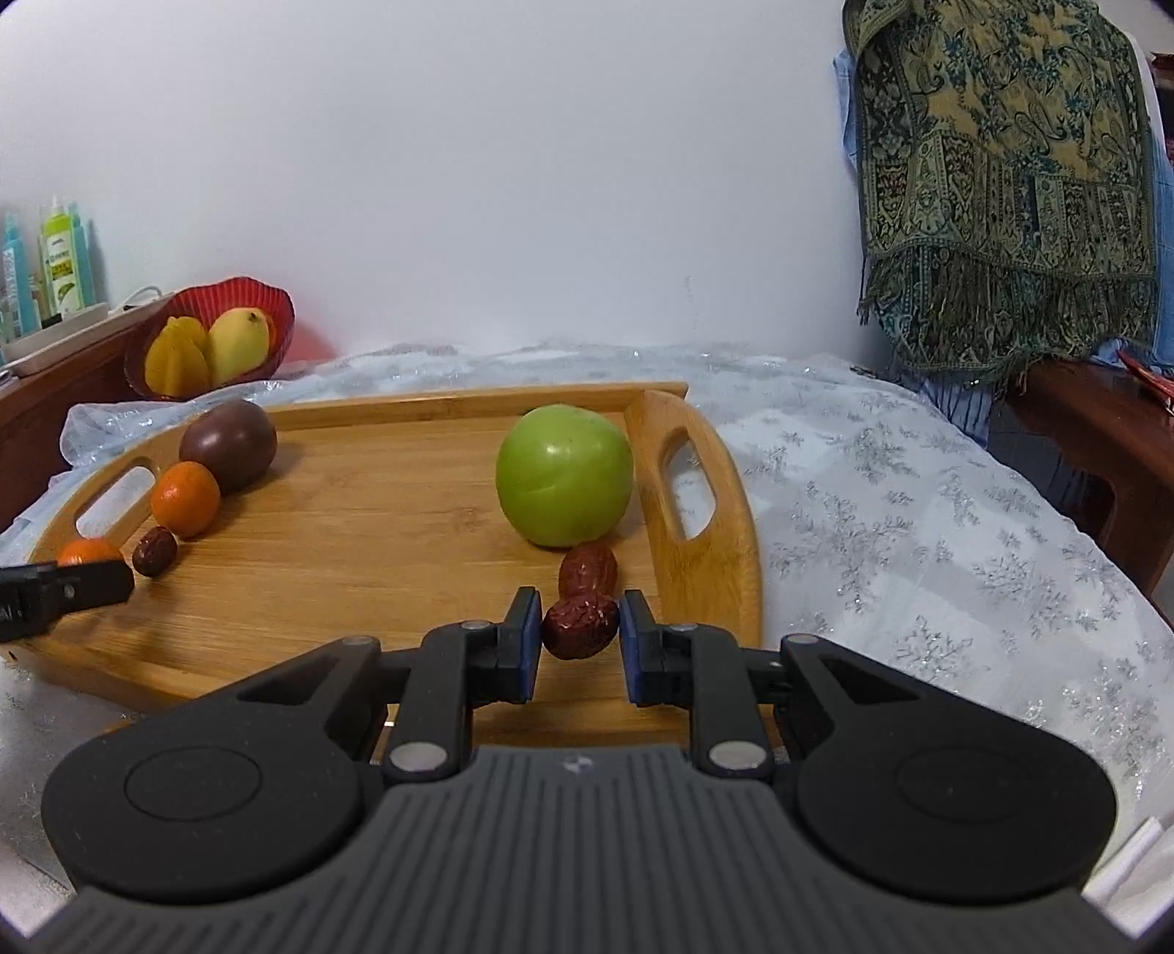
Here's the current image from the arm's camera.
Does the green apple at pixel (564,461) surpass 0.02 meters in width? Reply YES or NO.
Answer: YES
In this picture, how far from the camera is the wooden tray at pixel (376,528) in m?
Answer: around 0.252 meters
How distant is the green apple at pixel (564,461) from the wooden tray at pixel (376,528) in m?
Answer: around 0.107 meters
